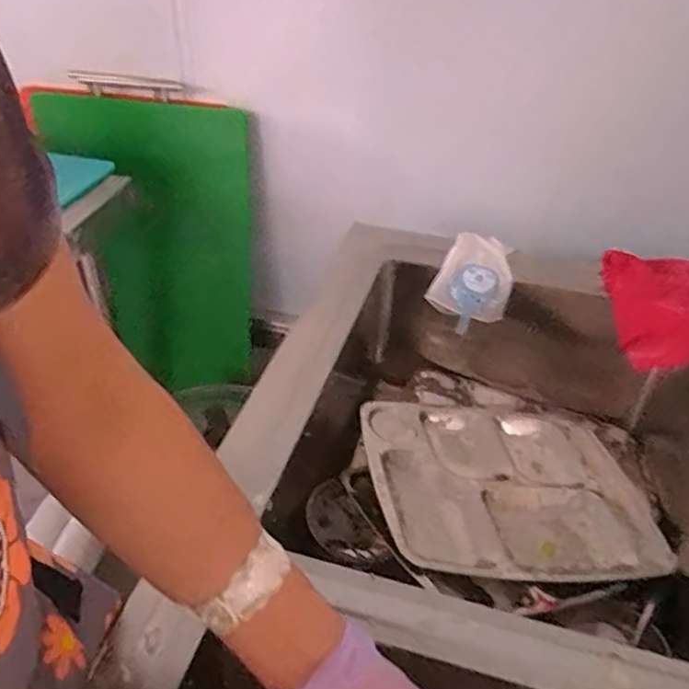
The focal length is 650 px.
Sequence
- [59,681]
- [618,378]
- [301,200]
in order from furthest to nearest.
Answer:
[301,200] > [618,378] > [59,681]

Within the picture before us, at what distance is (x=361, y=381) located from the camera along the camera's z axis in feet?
3.383

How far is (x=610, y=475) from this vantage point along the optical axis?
31.44 inches

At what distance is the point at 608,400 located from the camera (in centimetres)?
101.1

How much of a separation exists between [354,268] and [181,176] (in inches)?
14.79

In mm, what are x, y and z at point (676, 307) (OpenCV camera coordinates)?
(422, -46, 828)

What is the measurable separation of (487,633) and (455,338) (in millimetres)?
625

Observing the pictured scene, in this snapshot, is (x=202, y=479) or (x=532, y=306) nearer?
(x=202, y=479)

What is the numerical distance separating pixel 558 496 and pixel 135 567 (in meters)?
0.543

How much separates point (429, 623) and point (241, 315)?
0.875m

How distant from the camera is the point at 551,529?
737 millimetres

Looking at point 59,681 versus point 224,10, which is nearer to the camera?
point 59,681

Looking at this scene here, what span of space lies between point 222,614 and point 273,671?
0.175 ft

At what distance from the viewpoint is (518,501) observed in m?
0.741

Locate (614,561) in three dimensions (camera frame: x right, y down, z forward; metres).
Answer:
(0.292, 0.235, 0.707)

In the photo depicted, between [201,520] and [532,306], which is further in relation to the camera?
[532,306]

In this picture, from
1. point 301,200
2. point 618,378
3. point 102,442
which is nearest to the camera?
point 102,442

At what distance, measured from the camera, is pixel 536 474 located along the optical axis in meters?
0.801

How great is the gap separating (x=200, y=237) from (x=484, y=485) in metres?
0.770

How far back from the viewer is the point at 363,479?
70.2cm

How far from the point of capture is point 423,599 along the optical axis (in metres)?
0.512

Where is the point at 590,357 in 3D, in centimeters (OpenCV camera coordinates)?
(40.3, 2.2, 107.0)

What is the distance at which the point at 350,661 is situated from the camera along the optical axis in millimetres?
387
